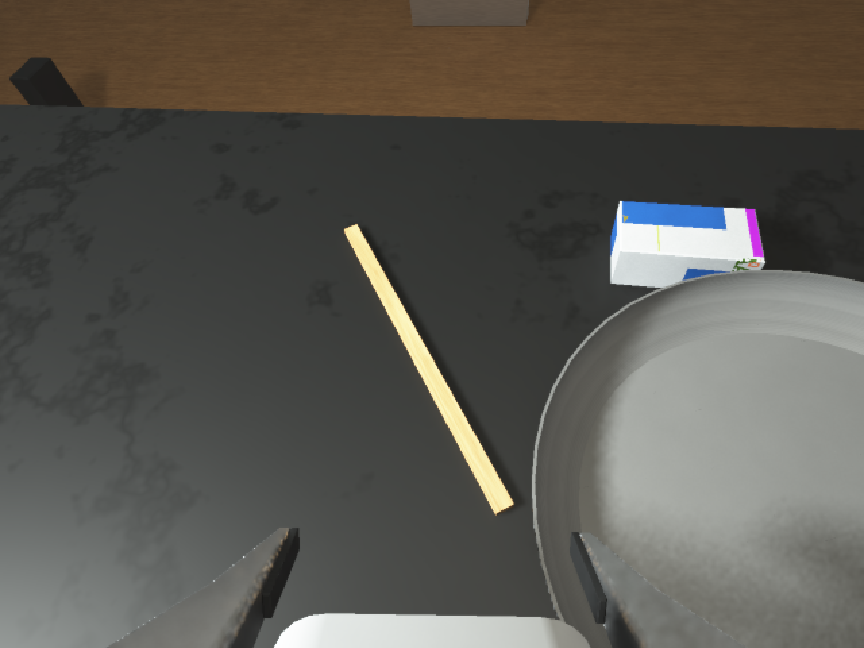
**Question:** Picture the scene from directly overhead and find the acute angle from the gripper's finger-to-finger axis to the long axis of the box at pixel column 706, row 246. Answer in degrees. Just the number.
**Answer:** 10

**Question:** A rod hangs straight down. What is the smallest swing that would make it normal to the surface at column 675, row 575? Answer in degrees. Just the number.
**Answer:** 0

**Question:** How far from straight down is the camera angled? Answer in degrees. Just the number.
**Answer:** 35

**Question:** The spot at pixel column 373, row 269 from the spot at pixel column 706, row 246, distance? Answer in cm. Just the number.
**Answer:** 17.6

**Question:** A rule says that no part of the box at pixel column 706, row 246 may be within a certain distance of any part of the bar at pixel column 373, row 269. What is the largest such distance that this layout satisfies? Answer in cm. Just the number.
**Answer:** 10.7

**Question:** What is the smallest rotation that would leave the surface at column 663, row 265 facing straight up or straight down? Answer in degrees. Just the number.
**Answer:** 90

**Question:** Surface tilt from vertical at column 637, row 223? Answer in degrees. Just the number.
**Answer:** 90

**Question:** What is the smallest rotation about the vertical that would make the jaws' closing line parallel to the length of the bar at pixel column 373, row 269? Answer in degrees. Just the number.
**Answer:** 64

